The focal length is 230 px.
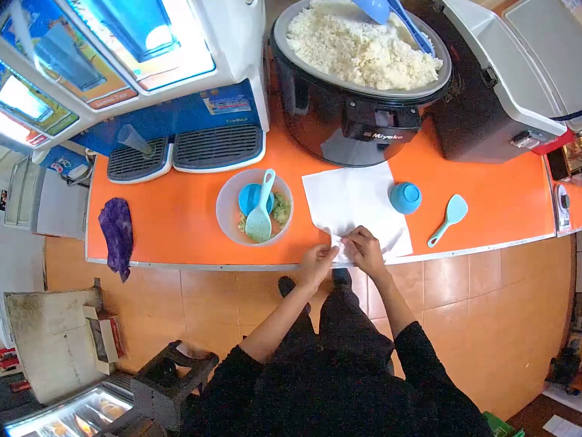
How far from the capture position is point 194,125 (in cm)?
55.6

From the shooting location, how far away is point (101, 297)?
1496 mm

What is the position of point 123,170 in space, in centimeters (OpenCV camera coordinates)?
(-51.9, -14.9, 57.4)

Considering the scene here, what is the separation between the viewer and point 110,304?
1.489 meters

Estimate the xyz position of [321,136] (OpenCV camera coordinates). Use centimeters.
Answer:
(7.7, -21.2, 57.5)

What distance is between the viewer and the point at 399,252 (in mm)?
575

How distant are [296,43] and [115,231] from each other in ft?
2.494

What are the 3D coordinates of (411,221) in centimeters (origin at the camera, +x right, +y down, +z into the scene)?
(47.7, 1.3, 83.9)

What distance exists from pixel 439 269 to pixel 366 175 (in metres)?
1.195

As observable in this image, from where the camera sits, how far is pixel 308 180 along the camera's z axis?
0.621 meters

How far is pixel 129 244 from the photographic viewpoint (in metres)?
0.623

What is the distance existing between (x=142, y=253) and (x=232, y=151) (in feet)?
1.366

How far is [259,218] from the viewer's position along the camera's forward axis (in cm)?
55.1

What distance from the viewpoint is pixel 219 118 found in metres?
0.548

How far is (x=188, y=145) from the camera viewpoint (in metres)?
0.568
